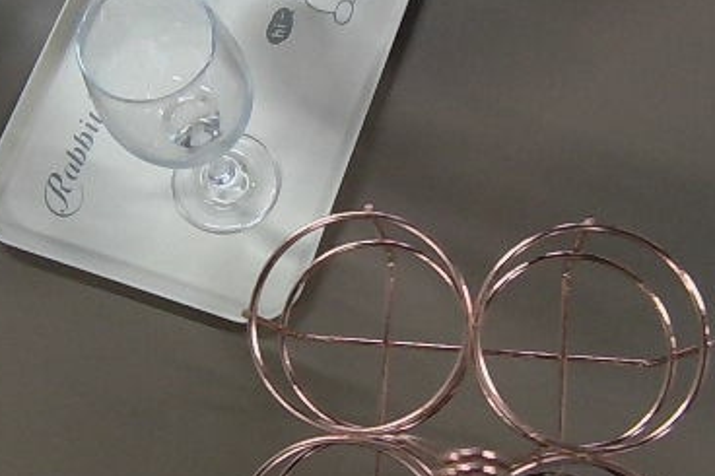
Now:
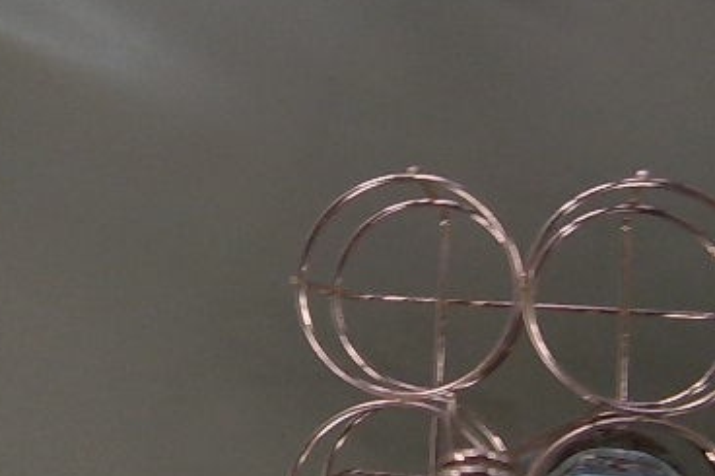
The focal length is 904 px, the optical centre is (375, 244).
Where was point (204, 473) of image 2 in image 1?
out of view
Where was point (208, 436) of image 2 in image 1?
out of view
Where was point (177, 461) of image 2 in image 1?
out of view
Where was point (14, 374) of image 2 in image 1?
out of view
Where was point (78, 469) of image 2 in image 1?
out of view
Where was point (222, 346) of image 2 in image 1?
out of view
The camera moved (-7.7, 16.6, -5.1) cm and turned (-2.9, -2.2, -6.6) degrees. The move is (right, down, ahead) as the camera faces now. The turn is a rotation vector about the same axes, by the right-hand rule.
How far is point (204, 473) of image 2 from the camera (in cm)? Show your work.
In image 1: out of view, so can't triangulate
Estimated depth ≈ 56.0 cm
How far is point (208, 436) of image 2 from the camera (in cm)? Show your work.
In image 1: out of view, so can't triangulate
Estimated depth ≈ 56.5 cm
